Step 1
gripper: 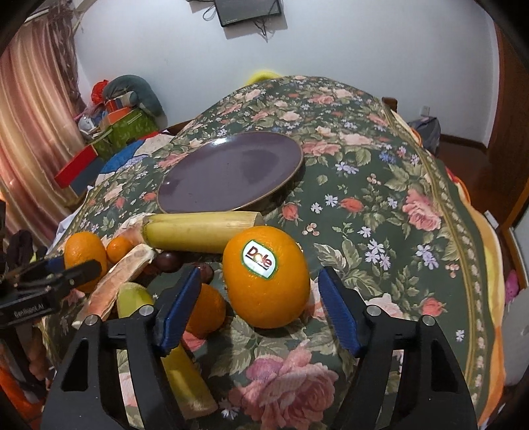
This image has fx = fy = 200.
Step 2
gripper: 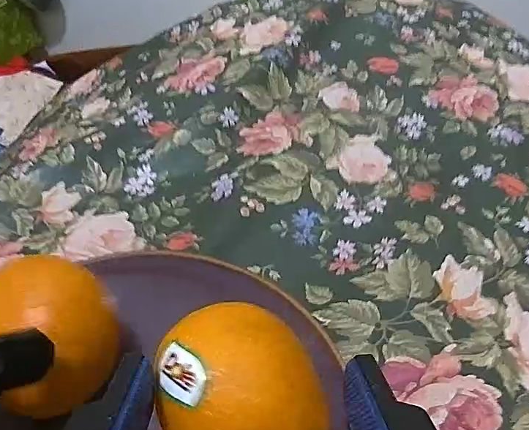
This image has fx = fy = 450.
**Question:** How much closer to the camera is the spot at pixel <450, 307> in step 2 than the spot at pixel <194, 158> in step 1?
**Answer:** 0.106m.

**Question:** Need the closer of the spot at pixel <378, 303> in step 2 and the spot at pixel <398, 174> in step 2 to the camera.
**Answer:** The spot at pixel <378, 303> in step 2.

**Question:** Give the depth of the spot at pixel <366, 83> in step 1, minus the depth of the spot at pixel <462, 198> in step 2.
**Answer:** 0.792m.

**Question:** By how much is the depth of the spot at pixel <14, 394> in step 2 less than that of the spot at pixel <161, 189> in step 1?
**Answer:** 0.115m.

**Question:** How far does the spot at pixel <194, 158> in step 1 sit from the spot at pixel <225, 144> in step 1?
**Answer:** 0.054m.

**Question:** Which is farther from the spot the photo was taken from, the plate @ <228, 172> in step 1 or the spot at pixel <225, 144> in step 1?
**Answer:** The spot at pixel <225, 144> in step 1.

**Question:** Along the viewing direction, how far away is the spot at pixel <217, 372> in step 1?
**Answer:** 0.102m.

